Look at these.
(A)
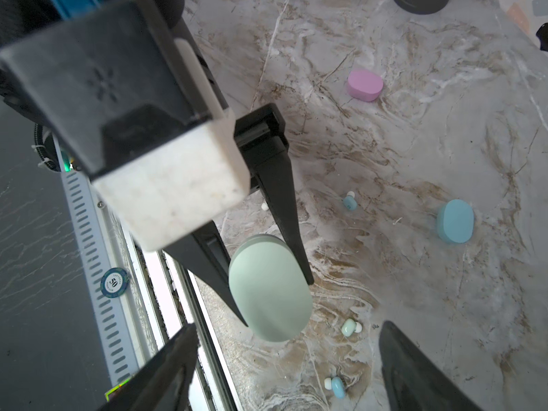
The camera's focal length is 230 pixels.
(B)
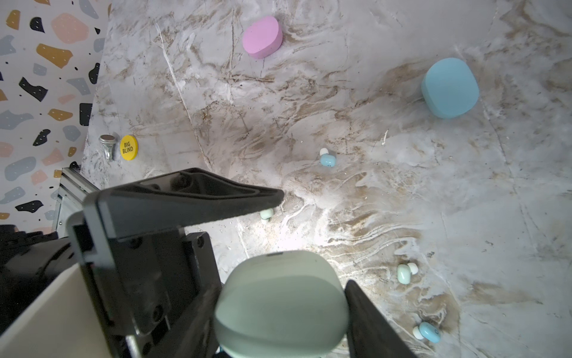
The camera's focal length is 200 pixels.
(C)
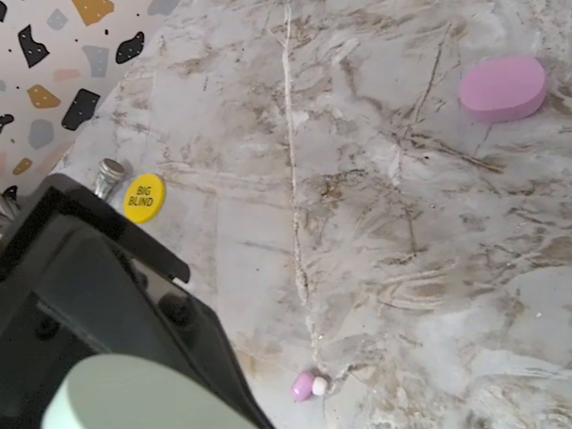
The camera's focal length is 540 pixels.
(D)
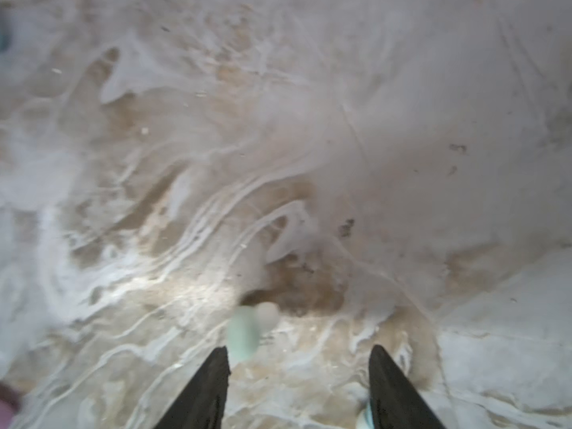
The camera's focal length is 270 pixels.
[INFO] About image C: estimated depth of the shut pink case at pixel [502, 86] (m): 0.386
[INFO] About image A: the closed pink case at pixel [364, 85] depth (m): 0.372
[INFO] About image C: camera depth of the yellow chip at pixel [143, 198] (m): 0.553
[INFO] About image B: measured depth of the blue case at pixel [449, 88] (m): 0.214
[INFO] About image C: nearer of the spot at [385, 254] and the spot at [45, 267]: spot at [45, 267]
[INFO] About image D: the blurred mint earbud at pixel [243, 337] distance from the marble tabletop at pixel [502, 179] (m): 0.136
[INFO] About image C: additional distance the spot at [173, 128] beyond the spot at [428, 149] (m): 0.151
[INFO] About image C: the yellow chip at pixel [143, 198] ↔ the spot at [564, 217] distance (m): 0.386
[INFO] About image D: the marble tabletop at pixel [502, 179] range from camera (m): 0.114
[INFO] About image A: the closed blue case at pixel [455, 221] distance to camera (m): 0.307
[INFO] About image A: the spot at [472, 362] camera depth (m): 0.286
